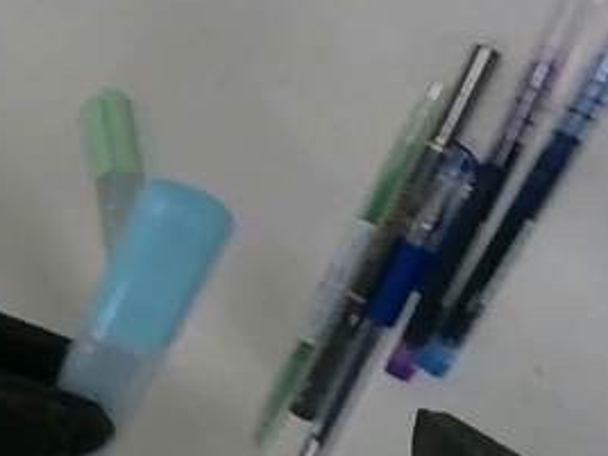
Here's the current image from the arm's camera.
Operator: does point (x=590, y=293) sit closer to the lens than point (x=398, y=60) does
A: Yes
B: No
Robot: A
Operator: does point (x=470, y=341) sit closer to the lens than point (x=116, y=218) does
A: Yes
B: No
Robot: A
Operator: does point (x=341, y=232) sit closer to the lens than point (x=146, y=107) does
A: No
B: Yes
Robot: B
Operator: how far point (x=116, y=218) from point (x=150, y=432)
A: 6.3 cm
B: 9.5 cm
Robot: B
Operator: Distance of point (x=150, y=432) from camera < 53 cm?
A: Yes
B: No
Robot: A
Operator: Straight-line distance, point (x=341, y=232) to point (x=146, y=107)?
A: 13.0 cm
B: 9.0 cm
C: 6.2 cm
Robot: A
